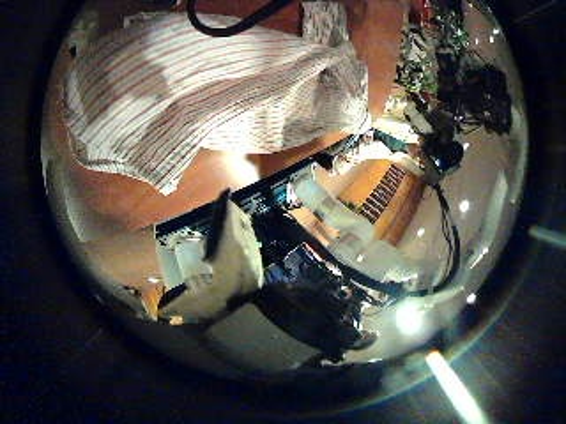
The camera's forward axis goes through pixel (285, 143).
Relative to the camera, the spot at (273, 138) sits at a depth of 7.7 inches.
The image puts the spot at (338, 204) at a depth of 15.5 inches.
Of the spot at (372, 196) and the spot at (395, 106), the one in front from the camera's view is the spot at (395, 106).
